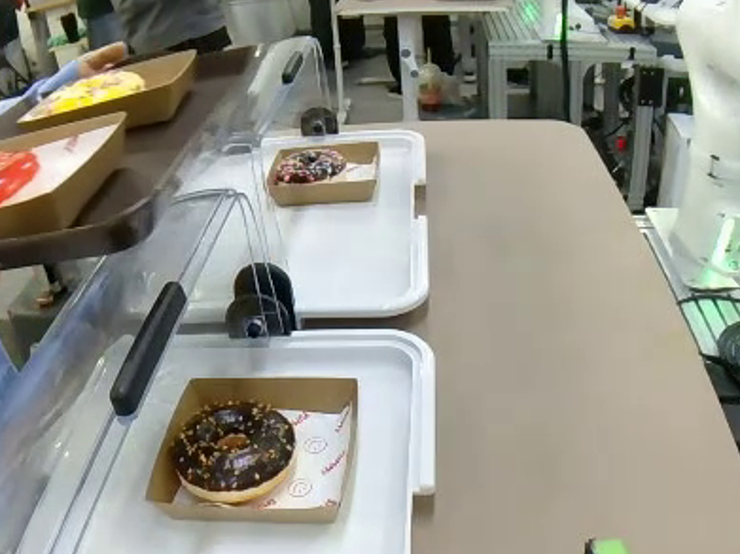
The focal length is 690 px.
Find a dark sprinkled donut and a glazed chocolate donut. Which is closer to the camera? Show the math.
Dark sprinkled donut: at (311, 165), depth ≈ 86.8 cm
Glazed chocolate donut: at (231, 452), depth ≈ 49.8 cm
Compare the depths: 49.8 < 86.8
Closer: glazed chocolate donut
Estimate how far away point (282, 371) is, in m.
0.589
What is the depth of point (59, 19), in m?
4.022
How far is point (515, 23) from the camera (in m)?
2.328
